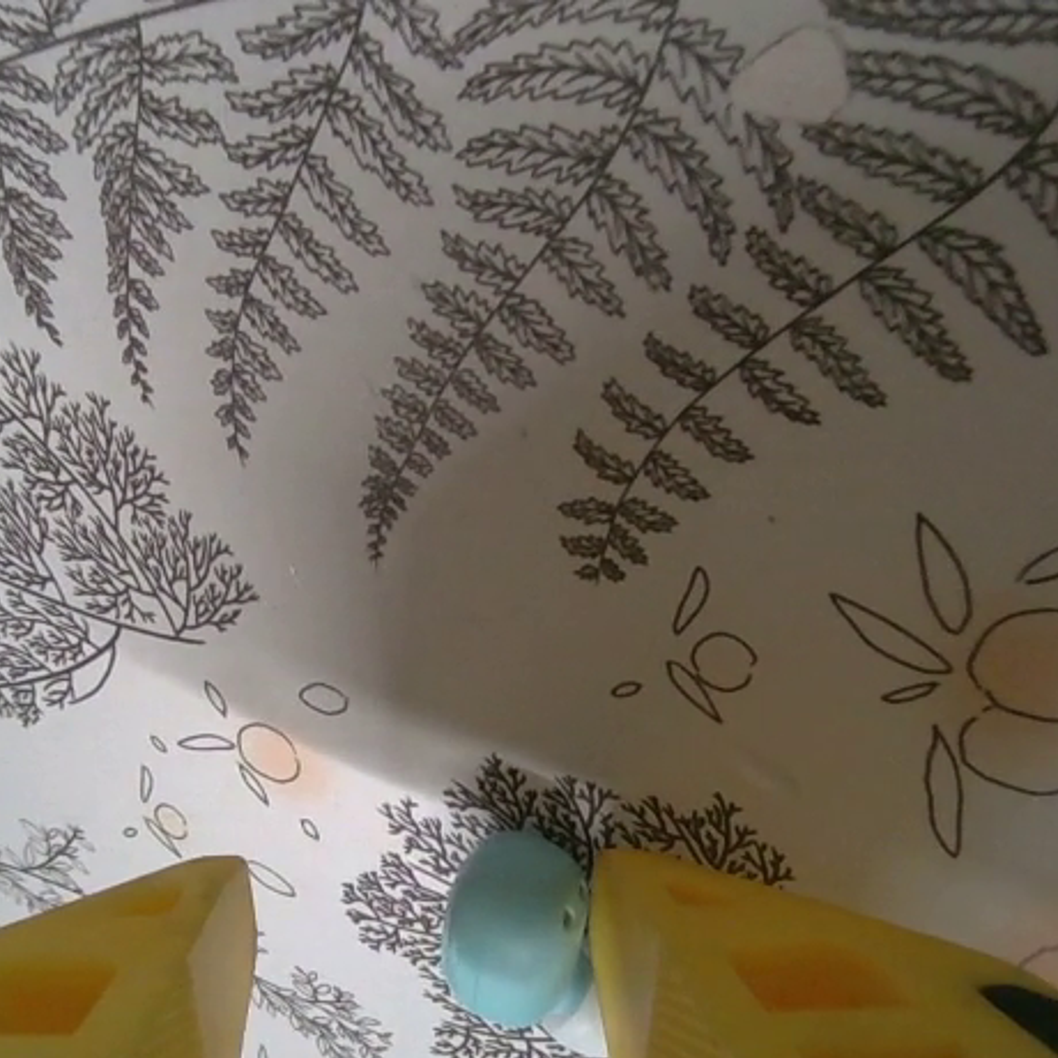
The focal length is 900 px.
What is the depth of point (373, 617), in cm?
9.7
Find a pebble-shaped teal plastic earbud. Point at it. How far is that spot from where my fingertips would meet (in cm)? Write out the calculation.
Where the fingertips would meet: pixel (422, 893), depth ~ 9.3 cm
Pebble-shaped teal plastic earbud: pixel (514, 955), depth ~ 9.5 cm
Forward = object depth - fingertip depth = 9.5 - 9.3 = 0.2 cm
Right of the fingertips ~ 1.0 cm
Down from the fingertips ~ 0.7 cm
Total distance = sqrt(forward**2 + right**2 + down**2) = sqrt(0.2**2 + 1.0**2 + 0.7**2) = 1.2 cm
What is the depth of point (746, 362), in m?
0.07
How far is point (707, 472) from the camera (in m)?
0.07
